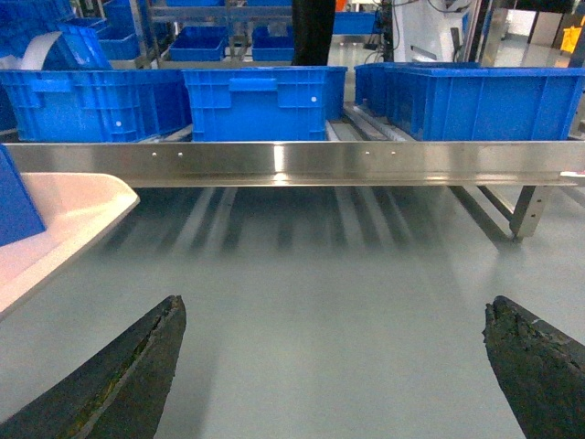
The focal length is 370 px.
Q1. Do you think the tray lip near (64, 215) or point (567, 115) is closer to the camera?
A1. That would be the tray lip near (64, 215).

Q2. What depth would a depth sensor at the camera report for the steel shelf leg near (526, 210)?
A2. 1.059 meters, roughly.

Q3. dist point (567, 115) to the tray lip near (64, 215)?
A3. Roughly 0.967 meters in a straight line.

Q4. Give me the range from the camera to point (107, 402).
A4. The camera is 0.067 meters from point (107, 402).

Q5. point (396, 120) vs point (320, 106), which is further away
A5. The farther one is point (396, 120).

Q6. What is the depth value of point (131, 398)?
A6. The depth is 0.075 meters.

